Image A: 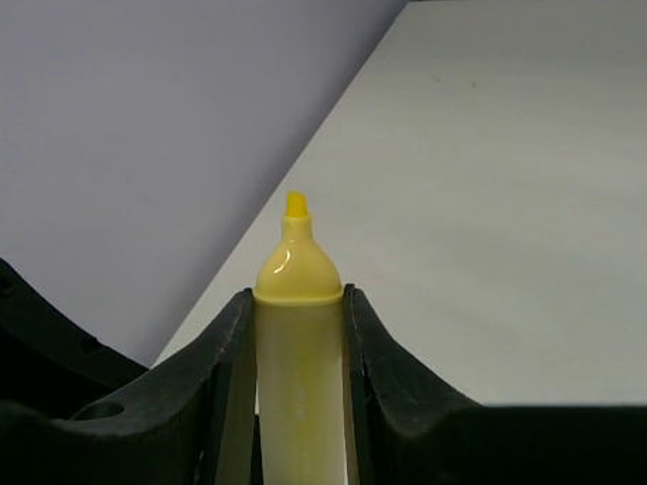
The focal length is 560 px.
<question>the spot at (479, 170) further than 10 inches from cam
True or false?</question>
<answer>True.</answer>
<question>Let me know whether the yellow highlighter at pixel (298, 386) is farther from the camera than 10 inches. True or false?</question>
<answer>False.</answer>
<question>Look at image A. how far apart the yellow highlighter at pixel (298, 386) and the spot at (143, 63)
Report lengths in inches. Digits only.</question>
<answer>19.7</answer>
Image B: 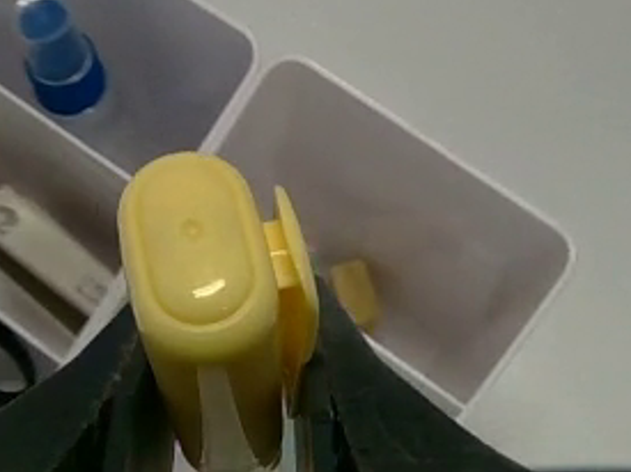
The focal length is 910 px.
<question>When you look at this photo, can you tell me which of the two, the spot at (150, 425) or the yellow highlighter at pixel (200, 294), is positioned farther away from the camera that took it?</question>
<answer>spot at (150, 425)</answer>
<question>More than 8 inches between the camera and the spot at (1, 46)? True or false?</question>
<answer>True.</answer>
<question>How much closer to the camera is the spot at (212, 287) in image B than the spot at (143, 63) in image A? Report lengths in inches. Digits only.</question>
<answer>18.3</answer>
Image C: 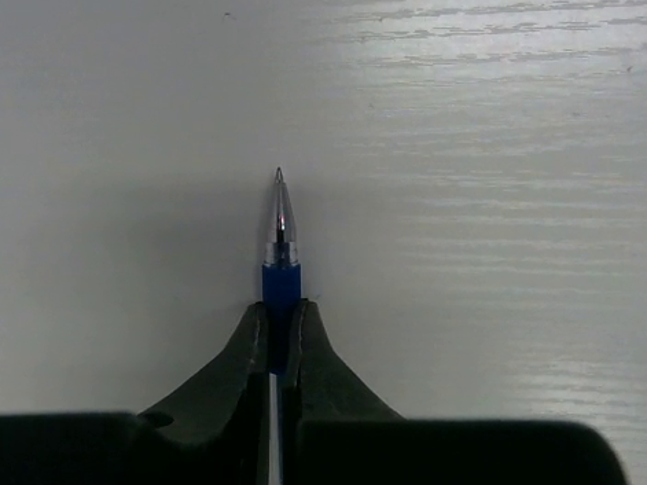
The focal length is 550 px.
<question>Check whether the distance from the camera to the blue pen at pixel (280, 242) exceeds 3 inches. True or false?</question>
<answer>True.</answer>
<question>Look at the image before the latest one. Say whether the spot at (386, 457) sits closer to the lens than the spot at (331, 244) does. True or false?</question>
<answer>True.</answer>
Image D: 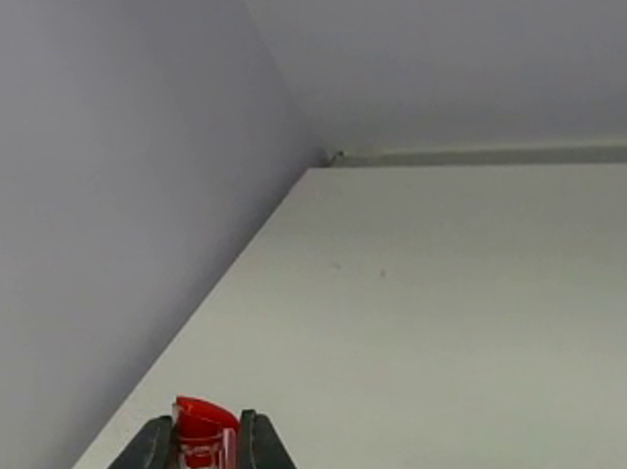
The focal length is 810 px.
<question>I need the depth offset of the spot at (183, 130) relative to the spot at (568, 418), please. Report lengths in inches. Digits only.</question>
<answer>10.8</answer>
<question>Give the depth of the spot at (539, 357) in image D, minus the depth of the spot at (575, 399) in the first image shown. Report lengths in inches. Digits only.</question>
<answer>5.7</answer>
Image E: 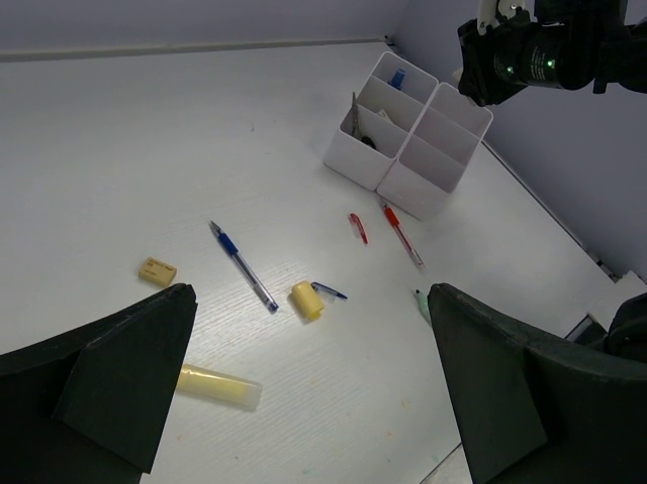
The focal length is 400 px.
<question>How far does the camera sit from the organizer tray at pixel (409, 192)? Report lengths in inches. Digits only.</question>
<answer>22.8</answer>
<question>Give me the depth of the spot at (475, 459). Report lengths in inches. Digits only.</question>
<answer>4.2</answer>
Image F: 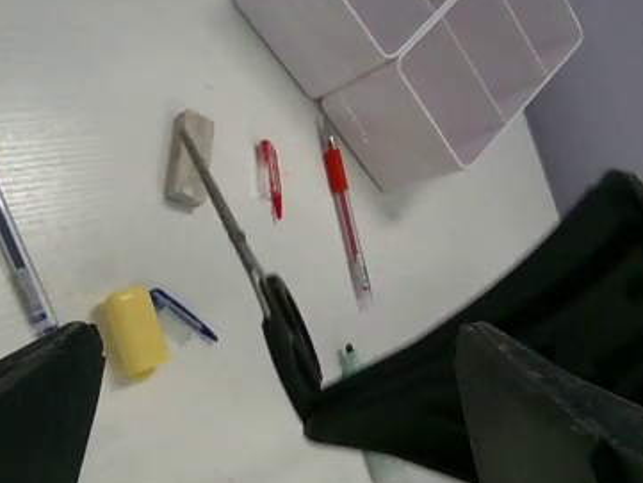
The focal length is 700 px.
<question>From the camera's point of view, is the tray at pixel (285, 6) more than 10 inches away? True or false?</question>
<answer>True.</answer>
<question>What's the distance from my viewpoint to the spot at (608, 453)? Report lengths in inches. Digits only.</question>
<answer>3.1</answer>
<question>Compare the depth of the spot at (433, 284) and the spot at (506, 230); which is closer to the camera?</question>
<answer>spot at (433, 284)</answer>
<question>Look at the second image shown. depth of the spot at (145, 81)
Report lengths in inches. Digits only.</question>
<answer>11.0</answer>
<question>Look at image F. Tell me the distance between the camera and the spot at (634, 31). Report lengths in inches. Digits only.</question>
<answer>28.3</answer>
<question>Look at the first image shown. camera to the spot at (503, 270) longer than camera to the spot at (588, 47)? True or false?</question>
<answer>False.</answer>
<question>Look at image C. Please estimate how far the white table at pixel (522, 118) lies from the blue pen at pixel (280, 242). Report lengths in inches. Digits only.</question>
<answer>2.6</answer>
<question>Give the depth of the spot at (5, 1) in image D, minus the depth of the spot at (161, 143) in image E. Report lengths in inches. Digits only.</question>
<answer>4.3</answer>
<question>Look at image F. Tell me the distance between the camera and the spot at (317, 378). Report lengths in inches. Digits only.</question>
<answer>9.0</answer>
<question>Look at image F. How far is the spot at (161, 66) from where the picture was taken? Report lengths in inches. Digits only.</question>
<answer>15.8</answer>
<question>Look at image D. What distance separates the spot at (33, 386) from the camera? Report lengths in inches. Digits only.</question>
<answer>25.8</answer>
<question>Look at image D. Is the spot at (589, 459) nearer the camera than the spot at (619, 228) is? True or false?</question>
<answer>True.</answer>
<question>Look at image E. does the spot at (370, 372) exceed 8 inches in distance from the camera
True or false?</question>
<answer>True.</answer>
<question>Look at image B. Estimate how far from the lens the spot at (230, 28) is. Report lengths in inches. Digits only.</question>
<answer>9.6</answer>
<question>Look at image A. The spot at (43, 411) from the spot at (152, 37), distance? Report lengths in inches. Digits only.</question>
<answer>18.7</answer>
